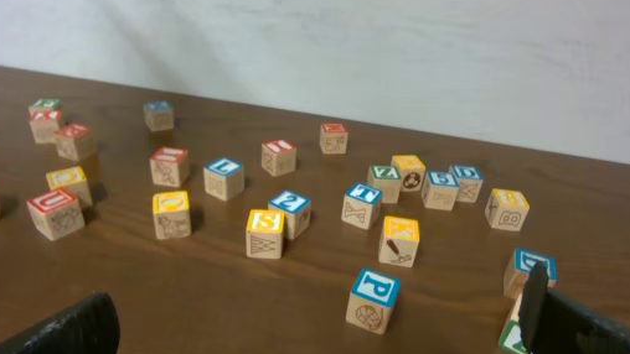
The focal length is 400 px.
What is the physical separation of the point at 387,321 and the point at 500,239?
7.19 inches

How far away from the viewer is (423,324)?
0.992 feet

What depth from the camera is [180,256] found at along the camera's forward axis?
1.124 ft

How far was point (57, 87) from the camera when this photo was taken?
64.6 centimetres

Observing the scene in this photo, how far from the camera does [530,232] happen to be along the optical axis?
41.5 cm

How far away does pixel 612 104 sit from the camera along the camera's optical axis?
0.536 meters

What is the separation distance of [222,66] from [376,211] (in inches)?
14.51

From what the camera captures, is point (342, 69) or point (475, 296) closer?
point (475, 296)

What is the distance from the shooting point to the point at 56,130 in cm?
48.1

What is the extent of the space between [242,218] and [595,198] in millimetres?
422

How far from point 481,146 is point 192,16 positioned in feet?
1.522

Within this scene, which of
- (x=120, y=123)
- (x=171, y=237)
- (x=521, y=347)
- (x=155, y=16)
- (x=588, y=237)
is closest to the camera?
(x=521, y=347)

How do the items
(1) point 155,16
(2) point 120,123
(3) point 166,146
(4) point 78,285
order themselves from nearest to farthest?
(4) point 78,285 → (3) point 166,146 → (2) point 120,123 → (1) point 155,16

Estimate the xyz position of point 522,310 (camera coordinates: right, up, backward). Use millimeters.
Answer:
(50, -32, -96)

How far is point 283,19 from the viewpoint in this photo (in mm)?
571

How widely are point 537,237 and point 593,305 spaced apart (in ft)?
0.288

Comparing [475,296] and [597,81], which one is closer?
[475,296]

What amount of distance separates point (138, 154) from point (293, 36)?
0.269 metres

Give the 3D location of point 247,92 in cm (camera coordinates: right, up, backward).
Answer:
(-10.6, 13.4, -63.7)

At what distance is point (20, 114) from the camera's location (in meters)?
0.547

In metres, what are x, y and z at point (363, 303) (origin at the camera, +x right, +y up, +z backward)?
(0.035, -0.090, -0.283)

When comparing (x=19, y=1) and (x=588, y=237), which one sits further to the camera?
(x=19, y=1)

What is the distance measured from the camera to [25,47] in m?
0.682
